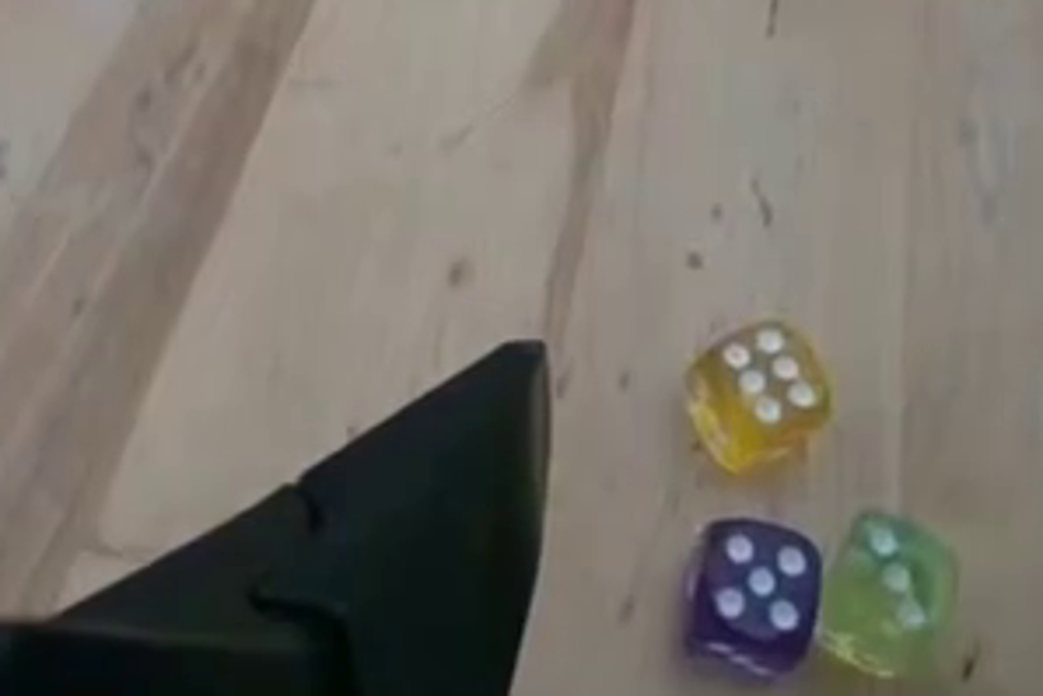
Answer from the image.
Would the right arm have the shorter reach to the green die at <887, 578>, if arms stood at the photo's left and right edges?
yes
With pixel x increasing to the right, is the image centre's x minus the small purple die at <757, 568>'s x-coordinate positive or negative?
negative
